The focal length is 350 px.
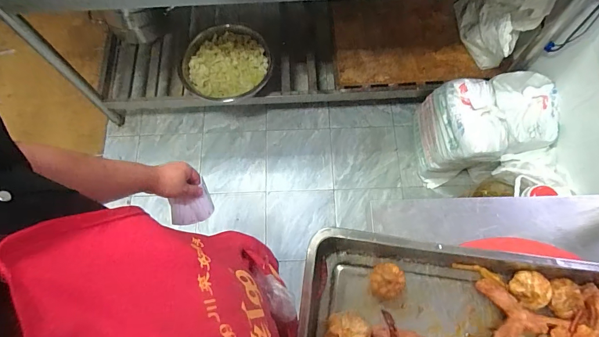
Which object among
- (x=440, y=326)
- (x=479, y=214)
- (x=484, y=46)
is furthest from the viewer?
(x=484, y=46)

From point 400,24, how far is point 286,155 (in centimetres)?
83.2

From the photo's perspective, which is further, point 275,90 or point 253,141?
point 253,141

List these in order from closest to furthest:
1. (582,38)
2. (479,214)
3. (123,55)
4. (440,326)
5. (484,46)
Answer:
(440,326)
(479,214)
(582,38)
(484,46)
(123,55)

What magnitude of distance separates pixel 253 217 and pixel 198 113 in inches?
22.31

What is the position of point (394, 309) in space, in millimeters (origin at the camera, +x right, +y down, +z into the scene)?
(140, 208, 524)

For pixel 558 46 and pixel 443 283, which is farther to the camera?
pixel 558 46

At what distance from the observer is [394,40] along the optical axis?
1.75m

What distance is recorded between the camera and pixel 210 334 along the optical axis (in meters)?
0.33

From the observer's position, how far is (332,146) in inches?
63.85

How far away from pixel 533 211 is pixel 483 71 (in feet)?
3.19

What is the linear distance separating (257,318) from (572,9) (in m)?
1.32

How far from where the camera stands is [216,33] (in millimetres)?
1470

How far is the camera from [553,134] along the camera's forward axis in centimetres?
123.9

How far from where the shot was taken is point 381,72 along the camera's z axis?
5.053 ft

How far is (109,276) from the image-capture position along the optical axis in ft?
0.94

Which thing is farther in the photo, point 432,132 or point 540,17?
point 432,132

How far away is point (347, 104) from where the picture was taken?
167.4 cm

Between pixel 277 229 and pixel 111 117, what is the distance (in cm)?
90.5

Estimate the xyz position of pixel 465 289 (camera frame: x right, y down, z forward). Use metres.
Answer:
(0.250, 0.181, 0.534)

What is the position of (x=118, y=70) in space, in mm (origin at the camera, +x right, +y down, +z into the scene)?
(-875, -472, 1711)

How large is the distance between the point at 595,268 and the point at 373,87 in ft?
3.66

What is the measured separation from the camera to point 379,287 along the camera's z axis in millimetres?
517
